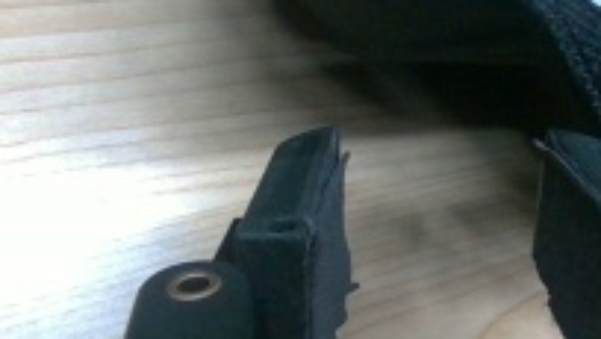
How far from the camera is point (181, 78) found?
6.74 inches

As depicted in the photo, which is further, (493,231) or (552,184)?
(493,231)

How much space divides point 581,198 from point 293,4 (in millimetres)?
124

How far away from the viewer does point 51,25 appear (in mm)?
178

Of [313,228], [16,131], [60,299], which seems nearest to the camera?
[313,228]

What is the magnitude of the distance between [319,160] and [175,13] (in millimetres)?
107

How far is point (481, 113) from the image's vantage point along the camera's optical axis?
172 millimetres

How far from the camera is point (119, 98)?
0.546 feet

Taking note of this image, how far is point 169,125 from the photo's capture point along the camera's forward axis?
0.536 ft

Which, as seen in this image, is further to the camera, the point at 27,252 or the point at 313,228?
the point at 27,252

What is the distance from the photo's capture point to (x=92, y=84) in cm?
16.9

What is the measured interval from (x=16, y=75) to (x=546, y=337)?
0.470 ft

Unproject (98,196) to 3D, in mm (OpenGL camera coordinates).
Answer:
(-45, -6, -152)

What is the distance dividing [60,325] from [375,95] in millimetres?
93

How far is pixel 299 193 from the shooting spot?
8.4 centimetres

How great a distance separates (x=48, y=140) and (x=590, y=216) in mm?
125

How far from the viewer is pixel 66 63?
0.17m

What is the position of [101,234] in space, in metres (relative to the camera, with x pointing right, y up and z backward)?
(-0.043, -0.014, -0.147)

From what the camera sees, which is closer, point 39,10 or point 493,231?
point 493,231

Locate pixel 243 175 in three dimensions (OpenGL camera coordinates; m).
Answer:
(-0.013, -0.001, -0.157)

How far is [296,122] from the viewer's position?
0.17 meters

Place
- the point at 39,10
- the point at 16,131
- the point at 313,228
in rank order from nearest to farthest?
the point at 313,228, the point at 16,131, the point at 39,10

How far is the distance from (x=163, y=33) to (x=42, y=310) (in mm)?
79
